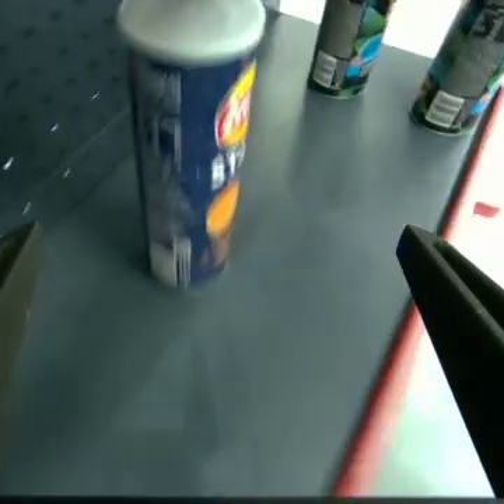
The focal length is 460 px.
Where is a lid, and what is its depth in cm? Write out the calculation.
Position in the image: (205, 32)
Endpoints: (121, 32), (262, 32)
Size in pixels = 262 - 121 = 141 px
Actual size ≈ 6.6 cm
Depth = focal length · actual size / size in pixels = 460 · 6.6 / 141 = 21.5 cm
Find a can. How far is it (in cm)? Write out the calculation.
Position in the image: (340, 56)
Endpoints: (318, 37), (378, 52)
Size in pixels = √((378 - 318)² + (52 - 37)²) = 62 px
Actual size ≈ 6.5 cm
Depth = focal length · actual size / size in pixels = 460 · 6.5 / 62 = 48.2 cm
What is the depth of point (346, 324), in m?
0.348
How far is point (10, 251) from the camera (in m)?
0.110
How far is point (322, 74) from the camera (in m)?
0.500
